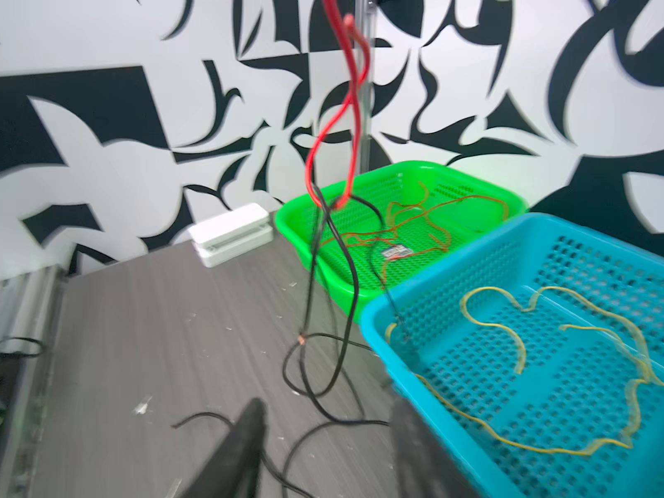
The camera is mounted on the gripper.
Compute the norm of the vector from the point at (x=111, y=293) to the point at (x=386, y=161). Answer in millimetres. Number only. 650
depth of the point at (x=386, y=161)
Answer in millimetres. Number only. 744
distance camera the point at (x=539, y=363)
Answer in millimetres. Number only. 337
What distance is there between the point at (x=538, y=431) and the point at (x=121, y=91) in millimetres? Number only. 732
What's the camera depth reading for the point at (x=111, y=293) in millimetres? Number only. 465
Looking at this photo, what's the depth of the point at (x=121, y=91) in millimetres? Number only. 473
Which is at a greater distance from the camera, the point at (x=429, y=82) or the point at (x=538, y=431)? point at (x=429, y=82)
